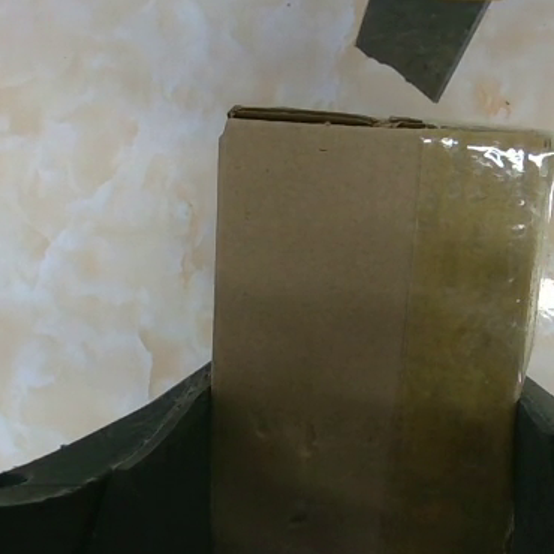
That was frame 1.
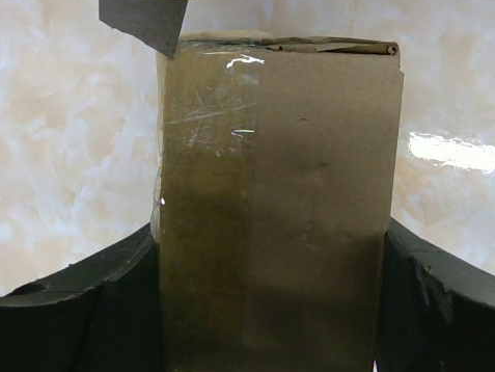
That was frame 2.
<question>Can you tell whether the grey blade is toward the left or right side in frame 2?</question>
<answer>Left</answer>
